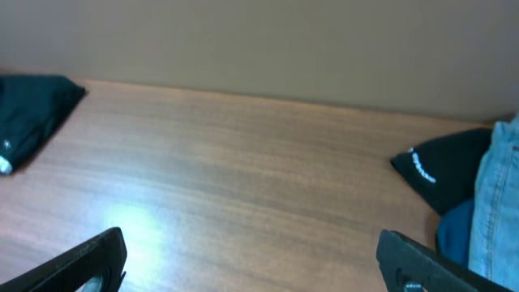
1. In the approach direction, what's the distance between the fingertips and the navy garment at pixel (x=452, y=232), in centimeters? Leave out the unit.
17.9
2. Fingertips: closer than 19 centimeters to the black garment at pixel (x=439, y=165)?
no
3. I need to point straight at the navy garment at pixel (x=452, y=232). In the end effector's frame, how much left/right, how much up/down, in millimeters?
right by 242, then down by 162
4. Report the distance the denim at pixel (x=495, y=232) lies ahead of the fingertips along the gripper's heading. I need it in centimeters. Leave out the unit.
16.7
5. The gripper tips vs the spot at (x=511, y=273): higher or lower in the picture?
higher
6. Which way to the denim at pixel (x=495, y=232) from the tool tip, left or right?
right
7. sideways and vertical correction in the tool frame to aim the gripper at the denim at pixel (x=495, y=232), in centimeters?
right by 27.9, then down by 14.9
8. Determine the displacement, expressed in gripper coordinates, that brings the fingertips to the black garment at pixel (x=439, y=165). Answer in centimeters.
right by 27.0, then down by 11.9, then forward by 27.2
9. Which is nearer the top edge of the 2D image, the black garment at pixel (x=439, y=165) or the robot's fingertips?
the black garment at pixel (x=439, y=165)
